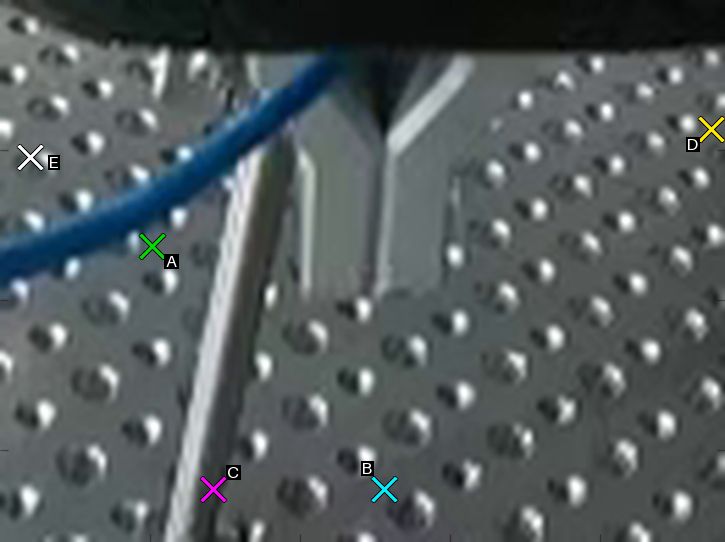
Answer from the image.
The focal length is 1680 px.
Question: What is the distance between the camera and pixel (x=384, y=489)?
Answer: 12.2 inches.

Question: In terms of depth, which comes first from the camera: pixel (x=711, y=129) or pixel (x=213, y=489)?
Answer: Pixel (x=213, y=489).

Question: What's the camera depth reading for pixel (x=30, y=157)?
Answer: 14.1 inches.

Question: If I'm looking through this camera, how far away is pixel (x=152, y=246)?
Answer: 13.5 inches.

